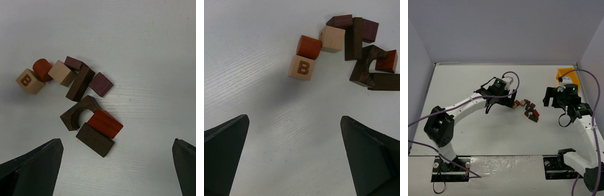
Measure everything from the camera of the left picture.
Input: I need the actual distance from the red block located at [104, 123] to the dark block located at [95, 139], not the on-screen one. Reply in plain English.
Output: I get 3.2 centimetres.
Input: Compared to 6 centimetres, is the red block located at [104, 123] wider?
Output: no
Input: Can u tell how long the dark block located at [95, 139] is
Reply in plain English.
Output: 5.9 centimetres or so.
